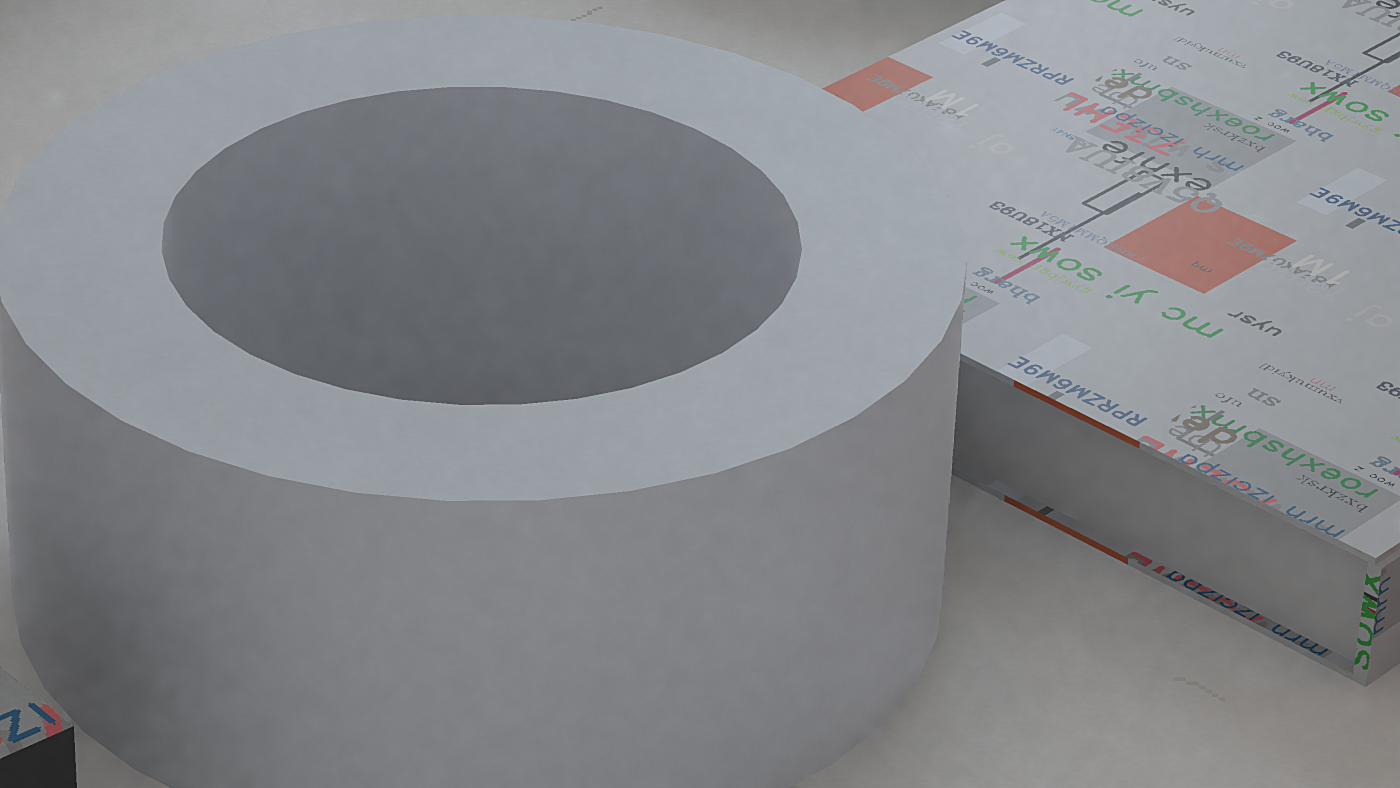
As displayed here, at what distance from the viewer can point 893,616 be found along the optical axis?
1.735ft

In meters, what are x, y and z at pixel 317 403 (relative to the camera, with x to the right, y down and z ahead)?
(-0.043, 0.001, 0.502)

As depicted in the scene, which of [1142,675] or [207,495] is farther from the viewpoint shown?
[1142,675]

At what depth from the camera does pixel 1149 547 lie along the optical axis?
0.566 metres

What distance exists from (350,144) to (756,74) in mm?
52

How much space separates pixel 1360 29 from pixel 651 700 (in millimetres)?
200

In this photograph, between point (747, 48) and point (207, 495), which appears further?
point (747, 48)

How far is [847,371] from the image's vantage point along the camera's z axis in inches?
20.15

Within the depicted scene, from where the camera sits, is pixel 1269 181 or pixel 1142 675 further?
pixel 1269 181

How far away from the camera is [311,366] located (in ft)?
1.904

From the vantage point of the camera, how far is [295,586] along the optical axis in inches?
19.53

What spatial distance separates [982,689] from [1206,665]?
28 mm

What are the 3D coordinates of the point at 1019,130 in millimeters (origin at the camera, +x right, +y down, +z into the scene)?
(44, -37, 625)

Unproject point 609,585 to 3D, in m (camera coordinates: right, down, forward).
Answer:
(-0.010, 0.021, 0.495)

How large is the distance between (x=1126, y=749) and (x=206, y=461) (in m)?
0.117

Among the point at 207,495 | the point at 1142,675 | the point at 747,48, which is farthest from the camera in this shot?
the point at 747,48

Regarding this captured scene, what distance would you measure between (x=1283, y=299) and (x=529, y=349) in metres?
0.099

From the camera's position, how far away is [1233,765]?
0.531 meters

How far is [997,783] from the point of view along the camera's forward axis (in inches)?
20.73

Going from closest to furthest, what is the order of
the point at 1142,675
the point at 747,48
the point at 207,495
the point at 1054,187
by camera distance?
the point at 207,495 → the point at 1142,675 → the point at 1054,187 → the point at 747,48

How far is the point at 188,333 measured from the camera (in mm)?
514

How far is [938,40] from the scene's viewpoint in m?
0.647

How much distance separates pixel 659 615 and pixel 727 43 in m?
0.201
